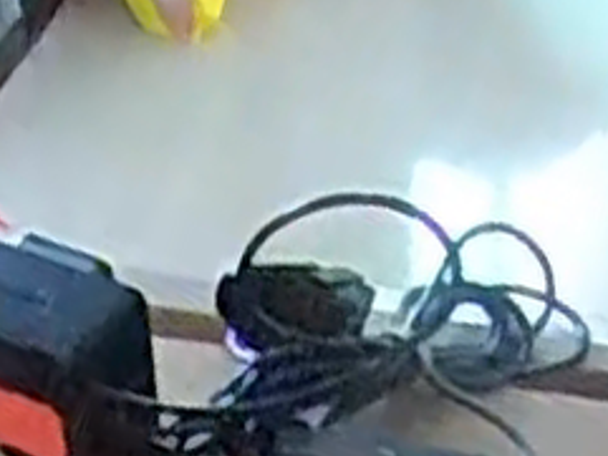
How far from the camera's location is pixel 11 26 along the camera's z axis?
2838mm

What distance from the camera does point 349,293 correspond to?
602 millimetres

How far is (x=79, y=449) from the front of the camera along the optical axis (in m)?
0.549

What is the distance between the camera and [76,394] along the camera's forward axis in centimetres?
54.3

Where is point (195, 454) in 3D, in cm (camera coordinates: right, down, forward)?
(-3.5, 7.2, 54.6)

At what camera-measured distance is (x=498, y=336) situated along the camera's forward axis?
2.067ft

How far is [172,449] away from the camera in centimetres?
54.7

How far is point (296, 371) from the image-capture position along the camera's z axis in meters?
0.562

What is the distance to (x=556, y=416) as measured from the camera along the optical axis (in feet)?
1.979

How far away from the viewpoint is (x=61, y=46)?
281.6 centimetres
